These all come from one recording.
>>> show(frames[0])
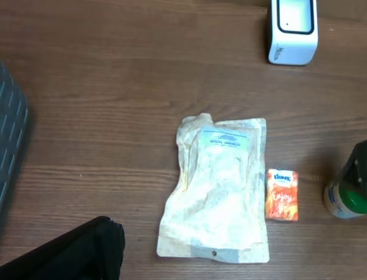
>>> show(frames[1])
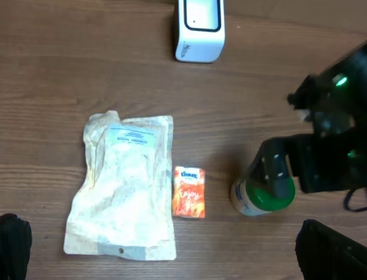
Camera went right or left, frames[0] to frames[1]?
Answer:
Right
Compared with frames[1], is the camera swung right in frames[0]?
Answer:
No
